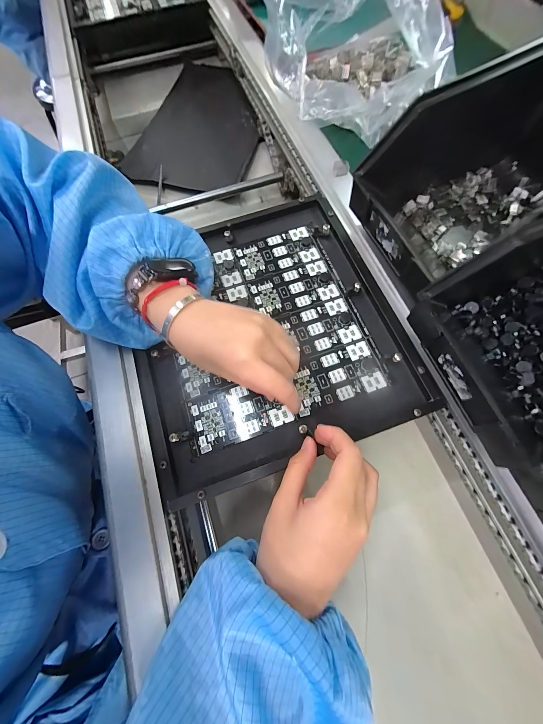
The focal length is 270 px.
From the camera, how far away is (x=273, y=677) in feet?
0.48

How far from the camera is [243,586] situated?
15.2 cm

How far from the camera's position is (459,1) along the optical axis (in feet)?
1.37

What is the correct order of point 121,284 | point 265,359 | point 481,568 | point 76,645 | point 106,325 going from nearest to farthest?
1. point 265,359
2. point 121,284
3. point 106,325
4. point 76,645
5. point 481,568

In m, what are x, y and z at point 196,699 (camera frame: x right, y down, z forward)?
(-0.043, 0.194, 0.153)

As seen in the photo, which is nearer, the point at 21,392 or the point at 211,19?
the point at 21,392

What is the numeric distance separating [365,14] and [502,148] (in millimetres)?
326

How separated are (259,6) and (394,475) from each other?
825 mm

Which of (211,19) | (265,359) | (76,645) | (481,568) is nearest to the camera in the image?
(265,359)

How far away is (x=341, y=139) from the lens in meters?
0.39

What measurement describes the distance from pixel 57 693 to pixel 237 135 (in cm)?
92.5

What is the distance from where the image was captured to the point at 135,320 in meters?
0.25

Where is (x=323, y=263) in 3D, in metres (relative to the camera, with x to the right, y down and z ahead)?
(0.062, -0.118, 0.321)

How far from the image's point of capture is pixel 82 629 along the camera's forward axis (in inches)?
10.87

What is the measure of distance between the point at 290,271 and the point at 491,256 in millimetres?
189

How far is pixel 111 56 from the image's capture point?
26.44 inches

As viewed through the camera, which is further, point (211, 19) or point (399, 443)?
point (211, 19)

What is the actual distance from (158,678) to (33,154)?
1.317 feet

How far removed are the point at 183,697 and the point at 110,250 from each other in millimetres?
303

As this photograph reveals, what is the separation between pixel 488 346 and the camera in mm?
255

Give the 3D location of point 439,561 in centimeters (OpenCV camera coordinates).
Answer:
(19.5, 23.2, 31.1)

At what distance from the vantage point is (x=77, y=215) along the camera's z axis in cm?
22.3

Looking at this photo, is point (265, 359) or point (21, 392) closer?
point (265, 359)
